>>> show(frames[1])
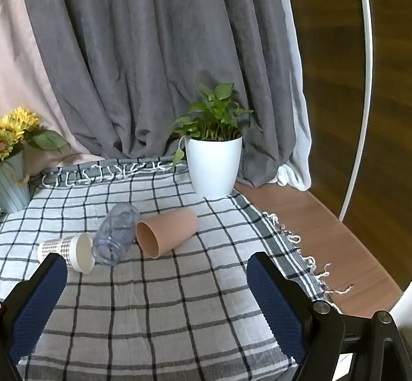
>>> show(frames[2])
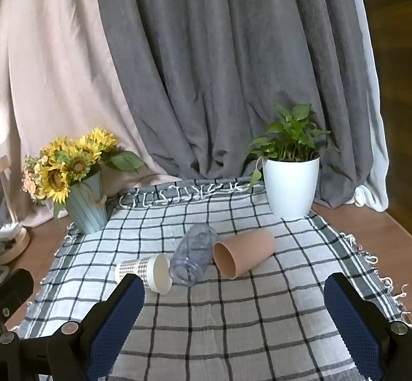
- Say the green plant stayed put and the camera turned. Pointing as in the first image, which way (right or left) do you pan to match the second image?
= left
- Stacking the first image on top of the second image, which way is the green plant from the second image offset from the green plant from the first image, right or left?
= right
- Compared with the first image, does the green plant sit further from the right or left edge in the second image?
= left
